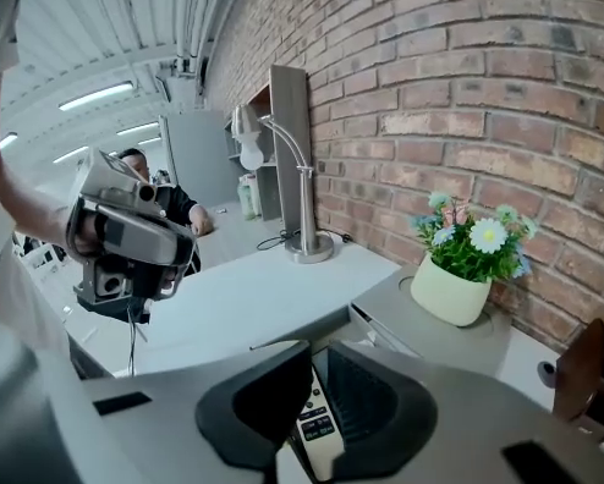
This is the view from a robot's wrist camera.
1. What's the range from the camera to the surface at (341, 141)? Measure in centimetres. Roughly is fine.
52 centimetres from the camera.
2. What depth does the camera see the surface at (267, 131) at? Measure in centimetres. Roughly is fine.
Maybe 78 centimetres.
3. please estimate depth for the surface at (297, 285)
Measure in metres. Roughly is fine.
That's 0.43 metres.
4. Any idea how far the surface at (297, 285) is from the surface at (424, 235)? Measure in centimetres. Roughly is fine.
Just about 29 centimetres.
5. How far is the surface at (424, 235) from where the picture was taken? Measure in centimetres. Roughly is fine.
Approximately 27 centimetres.
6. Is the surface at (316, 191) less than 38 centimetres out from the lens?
No.
